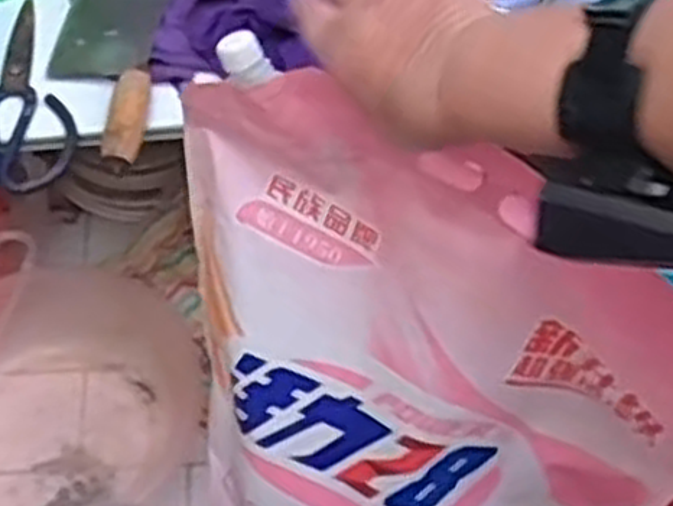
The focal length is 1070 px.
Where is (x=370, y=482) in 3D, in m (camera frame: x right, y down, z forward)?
(0.022, 0.153, 0.739)

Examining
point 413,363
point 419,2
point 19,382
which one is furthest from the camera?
point 19,382

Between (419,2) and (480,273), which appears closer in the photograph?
(419,2)

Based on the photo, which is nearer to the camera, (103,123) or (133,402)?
(103,123)

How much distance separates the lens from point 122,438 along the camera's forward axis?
0.972 metres

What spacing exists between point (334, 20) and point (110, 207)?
0.585 meters

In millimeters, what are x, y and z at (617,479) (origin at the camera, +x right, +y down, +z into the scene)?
(179, 144, 715)

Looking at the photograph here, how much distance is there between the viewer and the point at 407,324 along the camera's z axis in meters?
0.689

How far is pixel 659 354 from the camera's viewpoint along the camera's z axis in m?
0.598

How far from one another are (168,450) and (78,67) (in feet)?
1.192

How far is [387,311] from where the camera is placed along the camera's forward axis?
69.4cm

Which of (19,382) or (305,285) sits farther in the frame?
(19,382)

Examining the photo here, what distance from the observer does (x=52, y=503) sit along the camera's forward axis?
928mm

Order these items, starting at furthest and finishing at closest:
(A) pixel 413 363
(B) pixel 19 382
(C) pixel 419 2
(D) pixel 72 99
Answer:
(B) pixel 19 382, (D) pixel 72 99, (A) pixel 413 363, (C) pixel 419 2

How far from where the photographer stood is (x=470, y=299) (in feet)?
2.194

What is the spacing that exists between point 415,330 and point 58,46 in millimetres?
353

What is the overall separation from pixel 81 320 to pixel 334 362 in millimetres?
367

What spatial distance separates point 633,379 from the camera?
2.071ft

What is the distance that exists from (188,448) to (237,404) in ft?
0.718

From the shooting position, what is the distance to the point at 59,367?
1.001 metres

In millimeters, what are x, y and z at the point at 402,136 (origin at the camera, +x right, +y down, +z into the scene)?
(31, -56, 510)

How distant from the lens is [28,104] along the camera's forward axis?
2.534 feet

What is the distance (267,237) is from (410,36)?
0.810ft
